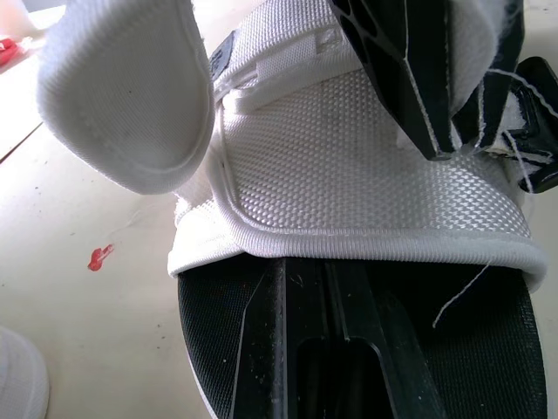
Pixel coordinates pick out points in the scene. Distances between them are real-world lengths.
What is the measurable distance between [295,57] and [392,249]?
0.187 ft

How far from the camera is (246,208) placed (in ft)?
0.272

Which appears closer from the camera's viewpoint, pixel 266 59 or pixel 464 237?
pixel 464 237

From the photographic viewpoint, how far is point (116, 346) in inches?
5.15

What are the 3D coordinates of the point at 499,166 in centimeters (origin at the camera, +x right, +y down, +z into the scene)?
(5.1, -1.1, 8.0)

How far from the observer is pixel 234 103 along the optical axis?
0.102m

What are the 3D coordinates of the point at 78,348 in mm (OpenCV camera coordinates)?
(-80, 54, 134)

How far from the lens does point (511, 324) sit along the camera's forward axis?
0.083 meters

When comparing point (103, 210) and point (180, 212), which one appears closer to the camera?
point (180, 212)

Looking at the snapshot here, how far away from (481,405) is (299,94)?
8.6 centimetres

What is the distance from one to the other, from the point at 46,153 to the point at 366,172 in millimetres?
255

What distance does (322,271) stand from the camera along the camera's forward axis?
6.9 centimetres

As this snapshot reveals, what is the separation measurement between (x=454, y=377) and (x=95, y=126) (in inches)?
3.70

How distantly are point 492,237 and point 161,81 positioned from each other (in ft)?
0.251

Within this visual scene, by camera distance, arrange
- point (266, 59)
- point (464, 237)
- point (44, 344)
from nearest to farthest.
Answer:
point (464, 237) < point (266, 59) < point (44, 344)

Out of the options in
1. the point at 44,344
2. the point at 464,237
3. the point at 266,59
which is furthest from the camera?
the point at 44,344

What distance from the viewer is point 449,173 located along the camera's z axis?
0.075 meters

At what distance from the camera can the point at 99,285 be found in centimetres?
15.4

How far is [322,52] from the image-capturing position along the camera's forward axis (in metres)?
0.088

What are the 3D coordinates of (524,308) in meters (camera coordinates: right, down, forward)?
(0.061, 0.024, 0.085)

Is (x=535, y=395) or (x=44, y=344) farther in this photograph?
(x=44, y=344)

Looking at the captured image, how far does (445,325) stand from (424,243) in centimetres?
2.8

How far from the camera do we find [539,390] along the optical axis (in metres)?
0.077
